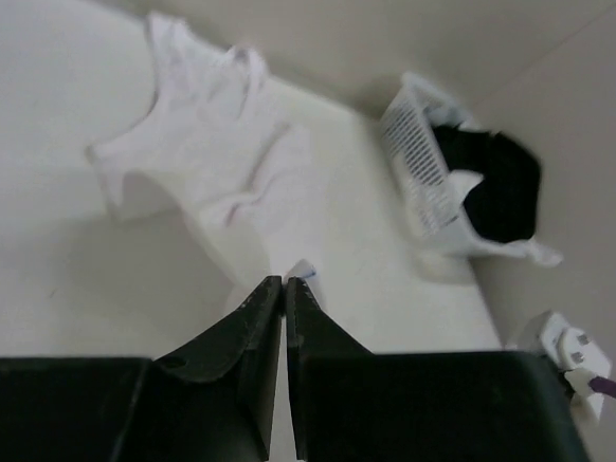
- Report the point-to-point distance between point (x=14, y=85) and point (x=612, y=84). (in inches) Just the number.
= 33.9
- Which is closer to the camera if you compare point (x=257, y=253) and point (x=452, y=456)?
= point (x=452, y=456)
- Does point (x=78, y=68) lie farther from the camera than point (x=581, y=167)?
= No.
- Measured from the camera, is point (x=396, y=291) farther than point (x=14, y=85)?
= Yes.
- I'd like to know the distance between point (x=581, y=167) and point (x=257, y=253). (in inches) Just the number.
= 24.1
